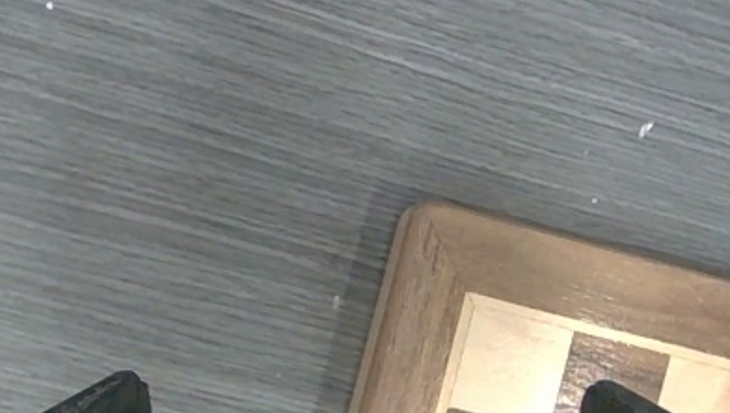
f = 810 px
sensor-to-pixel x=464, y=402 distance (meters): 0.224
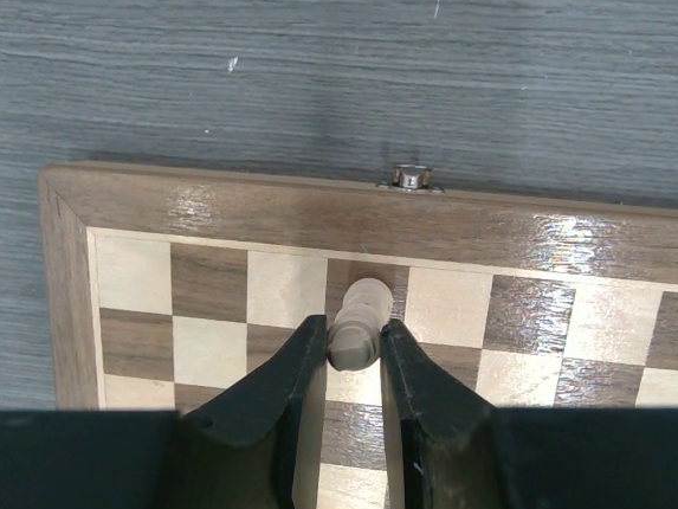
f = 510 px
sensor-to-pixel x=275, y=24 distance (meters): 0.198
